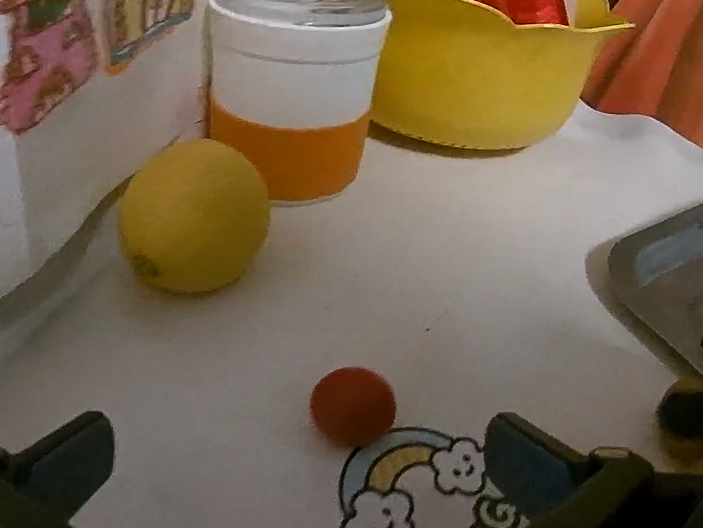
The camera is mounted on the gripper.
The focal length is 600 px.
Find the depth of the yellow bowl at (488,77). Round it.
Measured from the camera, the yellow bowl at (488,77) is 29 cm away.
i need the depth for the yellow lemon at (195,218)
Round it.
The yellow lemon at (195,218) appears at a camera distance of 20 cm.
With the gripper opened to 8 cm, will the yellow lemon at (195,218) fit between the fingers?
yes
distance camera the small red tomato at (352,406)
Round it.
The z-distance from the camera to the small red tomato at (352,406) is 17 cm.
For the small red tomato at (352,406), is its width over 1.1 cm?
yes
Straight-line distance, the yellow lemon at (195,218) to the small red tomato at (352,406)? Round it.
The segment joining the yellow lemon at (195,218) and the small red tomato at (352,406) has a length of 8 cm.
